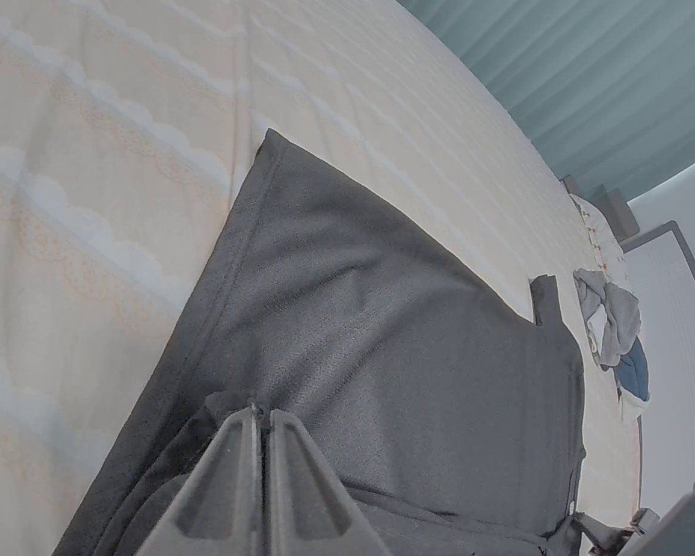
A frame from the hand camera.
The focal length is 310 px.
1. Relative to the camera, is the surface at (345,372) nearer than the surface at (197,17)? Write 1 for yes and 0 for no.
1
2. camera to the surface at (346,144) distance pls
In camera coordinates, the surface at (346,144) has a depth of 267 millimeters.
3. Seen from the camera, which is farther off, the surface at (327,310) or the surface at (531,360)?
For the surface at (327,310) versus the surface at (531,360), the deeper object is the surface at (531,360).
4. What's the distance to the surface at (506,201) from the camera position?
The distance from the camera to the surface at (506,201) is 529 millimeters.
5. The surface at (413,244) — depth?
The distance between the lens and the surface at (413,244) is 251 millimeters.
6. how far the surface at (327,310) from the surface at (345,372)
The distance separating the surface at (327,310) and the surface at (345,372) is roughly 36 millimeters.
